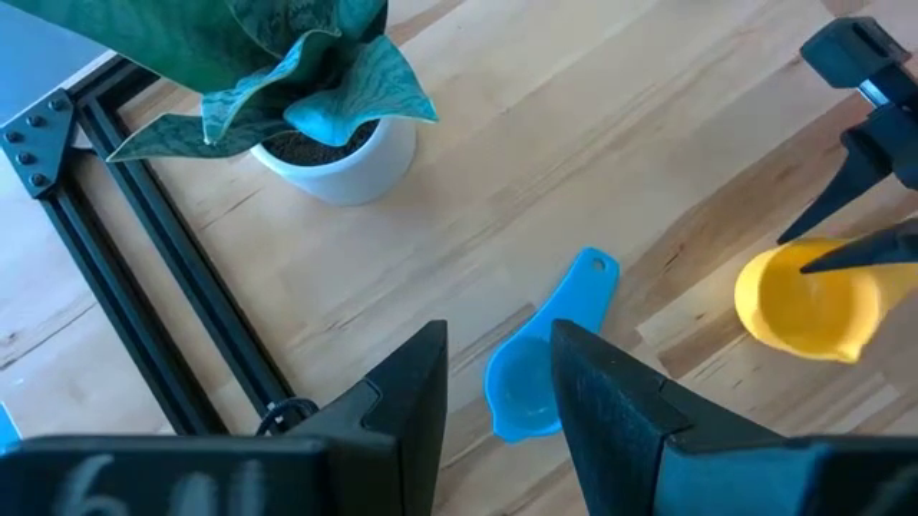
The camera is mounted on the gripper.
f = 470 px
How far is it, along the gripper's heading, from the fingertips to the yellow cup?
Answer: approx. 6.5 inches
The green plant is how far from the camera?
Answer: approx. 5.5 inches
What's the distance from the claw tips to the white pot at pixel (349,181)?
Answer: approx. 8.2 inches
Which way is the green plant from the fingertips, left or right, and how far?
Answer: 2.4 inches left
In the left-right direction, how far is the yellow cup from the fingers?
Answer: 8.3 inches right
